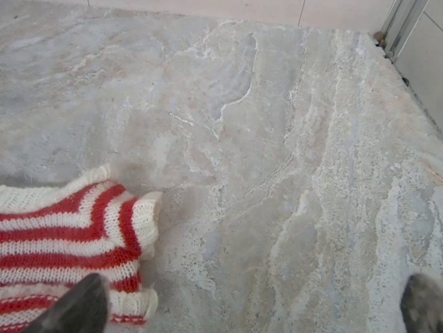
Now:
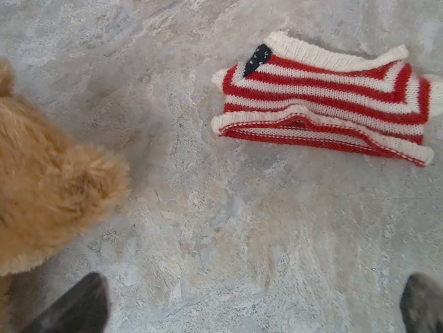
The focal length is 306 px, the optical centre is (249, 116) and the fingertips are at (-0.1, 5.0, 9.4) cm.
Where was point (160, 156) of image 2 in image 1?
out of view
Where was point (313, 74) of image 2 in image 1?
out of view
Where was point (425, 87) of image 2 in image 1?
[128, 210]
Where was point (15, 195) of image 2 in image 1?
out of view
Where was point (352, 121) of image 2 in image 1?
[44, 283]
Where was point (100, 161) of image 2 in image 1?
out of view
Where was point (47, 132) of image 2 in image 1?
out of view
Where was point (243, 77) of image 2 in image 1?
out of view
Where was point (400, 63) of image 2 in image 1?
[101, 186]
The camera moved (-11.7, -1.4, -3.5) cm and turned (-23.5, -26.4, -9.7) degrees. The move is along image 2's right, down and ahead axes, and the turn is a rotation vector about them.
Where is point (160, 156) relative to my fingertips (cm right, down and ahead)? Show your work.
In image 1: out of view, so can't triangulate
Depth by eye ≈ 28.7 cm
Right of the camera ≈ -8.3 cm
Down from the camera ≈ 3.4 cm
From the fingertips = (right, down, depth) - fingertips = (-8.3, 3.4, 28.7) - (-0.1, 5.0, 9.4) = (-8.2, -1.6, 19.3) cm
Between the fingers? no
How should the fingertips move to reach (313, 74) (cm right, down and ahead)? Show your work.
In image 1: out of view, so can't triangulate
Depth by eye ≈ 27.4 cm
Right of the camera ≈ 5.8 cm
Down from the camera ≈ -3.5 cm
From the fingertips = (right, down, depth) - fingertips = (5.8, -3.5, 27.4) - (-0.1, 5.0, 9.4) = (5.9, -8.5, 18.0) cm
Between the fingers? no
